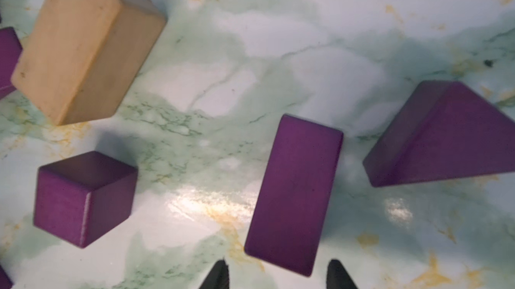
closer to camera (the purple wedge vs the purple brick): purple wedge
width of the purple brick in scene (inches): 1.2
